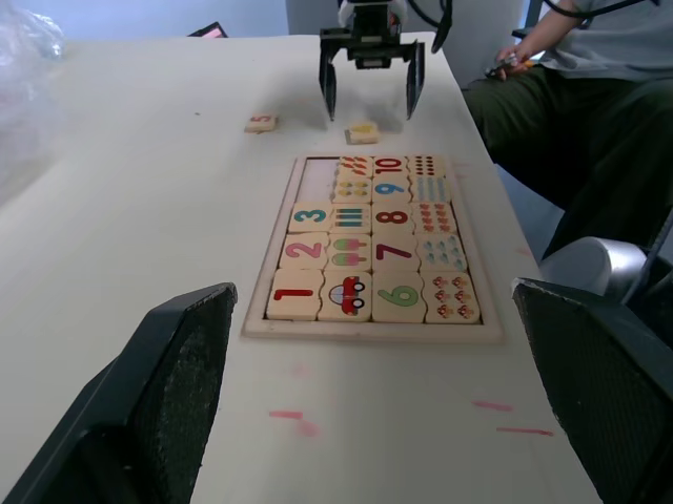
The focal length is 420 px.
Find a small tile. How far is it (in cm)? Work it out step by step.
Position in the image: (347, 289)
Opposite edges: (320, 295), (370, 297)
Apparent size = √((370 − 320)² + (297 − 295)²) = 50 px
Actual size ≈ 2.7 cm
Depth = focal length × actual size / apparent size = 420 × 2.7 / 50 = 22.7 cm
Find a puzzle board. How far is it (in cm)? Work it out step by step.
Position in the image: (372, 259)
Opposite edges: (269, 244), (476, 249)
Apparent size = √((476 − 269)² + (249 − 244)²) = 207 px
Actual size ≈ 13.1 cm
Depth = focal length × actual size / apparent size = 420 × 13.1 / 207 = 26.6 cm
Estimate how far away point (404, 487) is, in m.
0.158
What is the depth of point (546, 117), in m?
0.967
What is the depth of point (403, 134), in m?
0.393
